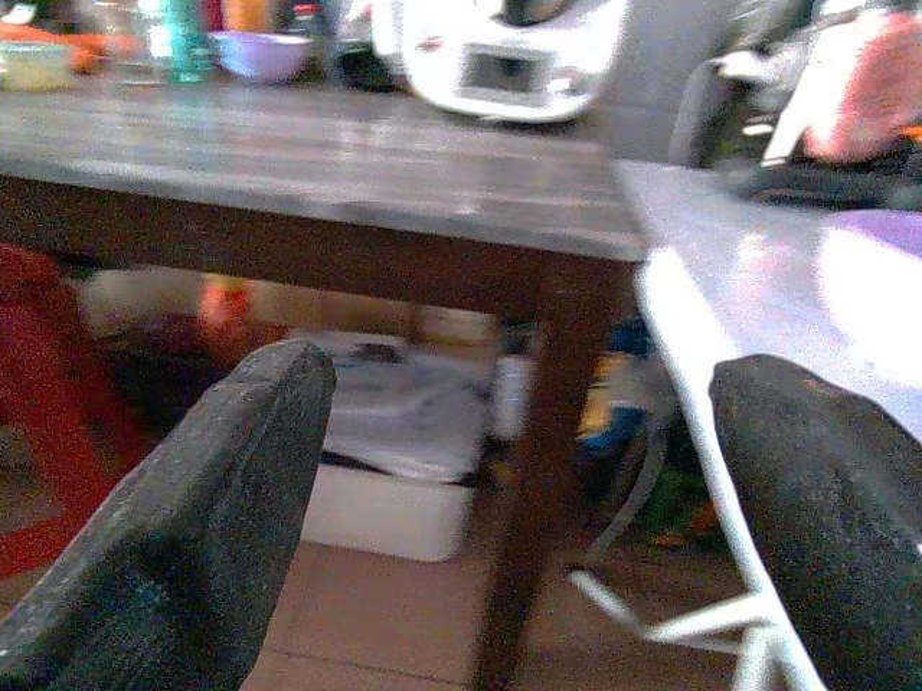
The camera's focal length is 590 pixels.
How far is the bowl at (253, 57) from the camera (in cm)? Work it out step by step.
Real size ≈ 11.8 cm
Opposite edges: (218, 55), (305, 60)
Size in the image = √((305 - 218)² + (60 - 55)²) = 87 px
Distance from the camera = focal length × real size / size in the image = 590 × 11.8 / 87 = 80.0 cm
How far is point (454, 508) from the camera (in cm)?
88.0
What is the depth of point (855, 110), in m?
0.566
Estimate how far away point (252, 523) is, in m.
0.068
